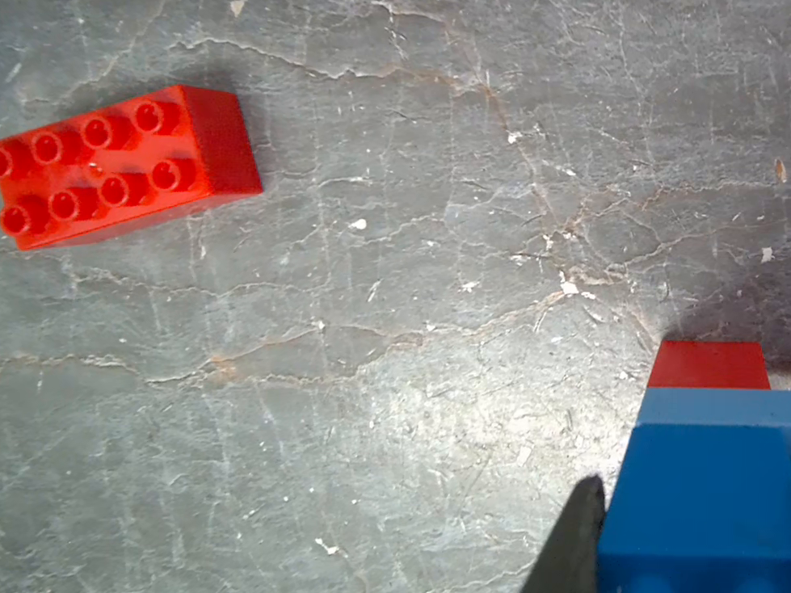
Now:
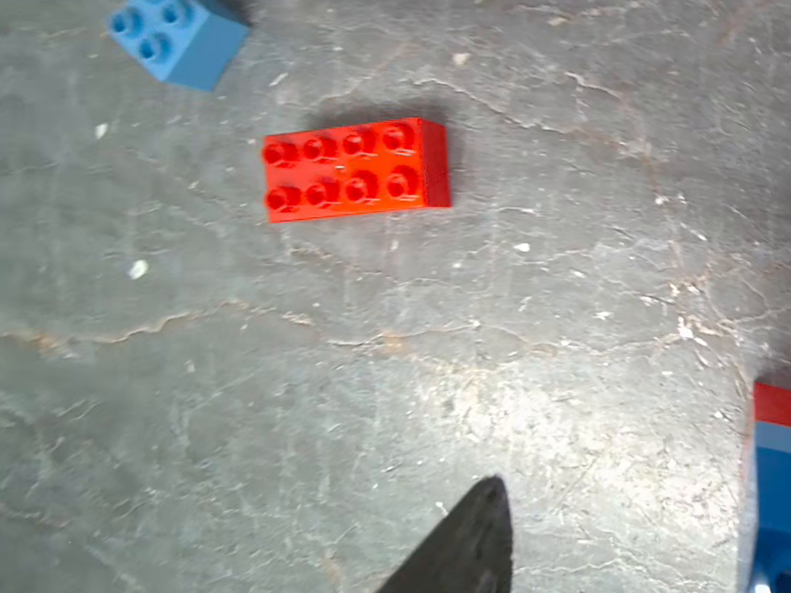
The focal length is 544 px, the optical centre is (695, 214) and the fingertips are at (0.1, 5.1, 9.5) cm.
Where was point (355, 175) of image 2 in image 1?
[111, 172]
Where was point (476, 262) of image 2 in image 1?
[306, 253]
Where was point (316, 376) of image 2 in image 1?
[141, 425]
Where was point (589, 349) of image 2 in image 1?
[460, 329]
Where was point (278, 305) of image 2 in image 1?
[75, 350]
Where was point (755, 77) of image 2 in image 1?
out of view
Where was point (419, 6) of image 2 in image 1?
out of view
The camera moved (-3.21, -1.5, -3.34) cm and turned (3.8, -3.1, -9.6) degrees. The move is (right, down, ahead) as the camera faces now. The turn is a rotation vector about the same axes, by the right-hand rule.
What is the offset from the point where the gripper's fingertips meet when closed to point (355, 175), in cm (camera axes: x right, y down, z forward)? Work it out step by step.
Same point in image 1: (111, 172)
Lens distortion: small
Corrected for the turn = (111, 172) rotated by (-3.8, 3.1, 9.6) degrees = (186, 121)
Parallax in x = 186 - 355 = -169 px
Pixels from centre = 186 - 695 = -509 px
Depth = (focal length × move right - pixels from centre × move ahead) / parallax = (544 × (-3.21) - (-509) × (-3.34)) / (-169) = (-1746.24 - 1700.06) / (-169) = -3446.3 / (-169) = 20.4 cm
Right of the camera ≈ -12.8 cm
Down from the camera ≈ -1.3 cm
From the fingertips = (right, down, depth) - fingertips = (-12.8, -1.3, 20.4) - (0.1, 5.1, 9.5) = (-12.9, -6.4, 10.9) cm
Between the fingers? no
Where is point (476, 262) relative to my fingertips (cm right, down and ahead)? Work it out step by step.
Same point in image 1: (306, 253)
Lens distortion: small
Corrected for the turn = (306, 253) rotated by (-3.8, 3.1, 9.6) degrees = (344, 226)
Parallax in x = 344 - 476 = -132 px
Pixels from centre = 344 - 695 = -351 px
Depth = (focal length × move right - pixels from centre × move ahead) / parallax = (544 × (-3.21) - (-351) × (-3.34)) / (-132) = (-1746.24 - 1172.34) / (-132) = -2918.58 / (-132) = 22.1 cm
Right of the camera = (x - centre x) × depth / focal length = (476 - 695) × 22.1 / 544 = -8.9 cm
Down from the camera = (y - centre y) × depth / focal length = (262 - 214) × 22.1 / 544 = 2.0 cm
From the fingertips = (right, down, depth) - fingertips = (-8.9, 2.0, 22.1) - (0.1, 5.1, 9.5) = (-9.0, -3.1, 12.6) cm
Between the fingers? no
